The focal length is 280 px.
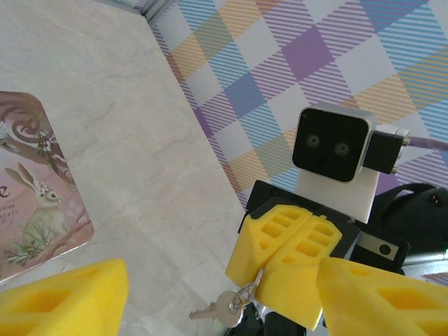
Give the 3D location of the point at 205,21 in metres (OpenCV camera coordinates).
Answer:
(-0.038, -0.386, 0.714)

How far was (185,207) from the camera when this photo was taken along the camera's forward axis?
547 millimetres

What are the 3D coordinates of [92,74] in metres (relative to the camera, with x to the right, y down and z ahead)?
(-0.233, -0.173, 0.500)

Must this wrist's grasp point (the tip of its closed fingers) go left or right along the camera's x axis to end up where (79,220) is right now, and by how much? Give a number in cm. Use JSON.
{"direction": "left", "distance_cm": 14.8}

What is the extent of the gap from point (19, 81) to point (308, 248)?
44.8cm

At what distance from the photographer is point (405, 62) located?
1.769 ft

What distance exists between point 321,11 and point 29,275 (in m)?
0.691

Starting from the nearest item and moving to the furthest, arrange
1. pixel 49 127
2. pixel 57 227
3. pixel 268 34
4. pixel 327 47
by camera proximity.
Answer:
pixel 57 227 < pixel 49 127 < pixel 327 47 < pixel 268 34

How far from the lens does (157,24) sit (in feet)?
2.566

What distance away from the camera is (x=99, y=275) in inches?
3.01

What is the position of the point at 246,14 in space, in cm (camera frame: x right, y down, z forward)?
(6.5, -37.5, 66.2)

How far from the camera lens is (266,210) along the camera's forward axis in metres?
0.154

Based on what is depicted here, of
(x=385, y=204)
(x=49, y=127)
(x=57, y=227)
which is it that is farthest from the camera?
(x=49, y=127)

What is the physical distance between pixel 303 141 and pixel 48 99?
0.399 metres

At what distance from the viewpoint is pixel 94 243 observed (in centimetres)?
37.7

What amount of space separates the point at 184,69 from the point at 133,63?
0.199 m

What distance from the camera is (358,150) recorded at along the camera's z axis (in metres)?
0.163

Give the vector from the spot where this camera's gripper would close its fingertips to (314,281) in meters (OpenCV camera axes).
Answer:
(0.039, 0.012, 0.021)

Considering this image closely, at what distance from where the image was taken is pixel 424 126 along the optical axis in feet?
1.802

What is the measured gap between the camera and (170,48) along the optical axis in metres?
0.782

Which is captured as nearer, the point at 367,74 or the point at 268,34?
the point at 367,74

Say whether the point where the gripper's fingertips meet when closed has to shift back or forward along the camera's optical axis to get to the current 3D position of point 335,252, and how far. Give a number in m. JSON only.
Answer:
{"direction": "forward", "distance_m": 0.035}

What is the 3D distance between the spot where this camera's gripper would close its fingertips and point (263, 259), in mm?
29

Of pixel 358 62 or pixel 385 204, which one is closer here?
pixel 385 204

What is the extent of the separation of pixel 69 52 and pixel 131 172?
23.6 centimetres

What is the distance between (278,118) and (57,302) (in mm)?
661

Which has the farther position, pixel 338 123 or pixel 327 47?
pixel 327 47
